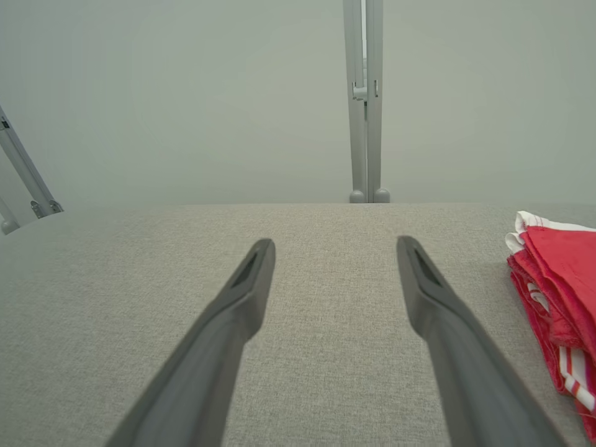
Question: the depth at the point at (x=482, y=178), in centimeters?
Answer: 71.3 cm

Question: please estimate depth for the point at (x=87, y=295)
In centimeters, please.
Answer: 36.2 cm

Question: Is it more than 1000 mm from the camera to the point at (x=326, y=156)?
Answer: no

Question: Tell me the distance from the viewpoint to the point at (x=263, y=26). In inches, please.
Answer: 25.5 in

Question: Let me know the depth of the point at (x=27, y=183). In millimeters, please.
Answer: 990 mm

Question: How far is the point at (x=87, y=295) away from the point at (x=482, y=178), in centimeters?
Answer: 80.0 cm

